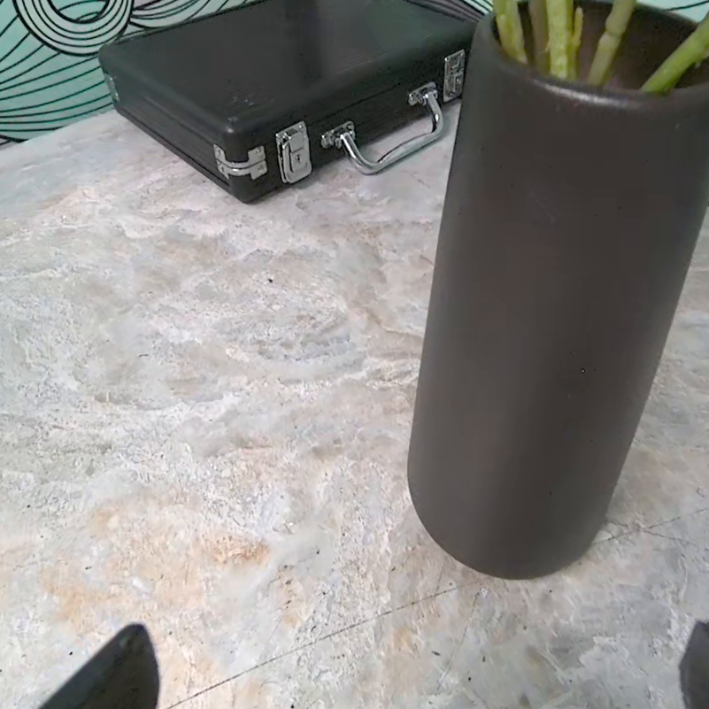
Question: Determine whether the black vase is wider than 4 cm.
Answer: Yes.

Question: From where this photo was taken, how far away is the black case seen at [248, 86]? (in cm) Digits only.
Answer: 48.7

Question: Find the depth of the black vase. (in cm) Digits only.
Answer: 15.3

